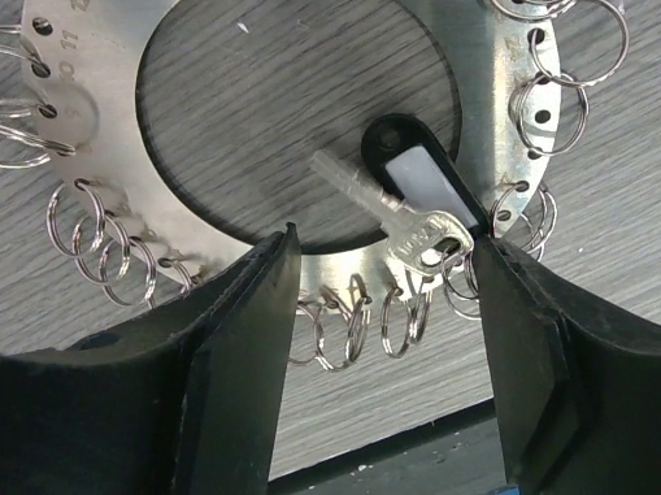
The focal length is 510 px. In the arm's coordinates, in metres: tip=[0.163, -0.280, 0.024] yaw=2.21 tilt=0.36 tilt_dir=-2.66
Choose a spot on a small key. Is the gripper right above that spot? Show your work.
Small key: at (429, 241)
Where the gripper would land: (390, 242)
Gap right in the image ≈ 0.011 m
Gap up in the image ≈ 0.002 m
Image right, in the arm's axes = (cos(yaw), sin(yaw)) = (cos(2.21), sin(2.21)) = (-0.597, 0.803)
Image up, in the arm's axes = (-sin(yaw), cos(yaw)) = (-0.803, -0.597)
Move = gap right · image right + gap up · image up = 0.011 · (-0.597, 0.803) + 0.002 · (-0.803, -0.597) = (-0.008, 0.008) m
New position = tip + move = (0.163, -0.280) + (-0.008, 0.008) = (0.155, -0.272) m
Distance to move = √((-0.008)² + 0.008²) = 0.011 m
Lined up (within 0.02 m)? 0.011 < 0.02, so yes
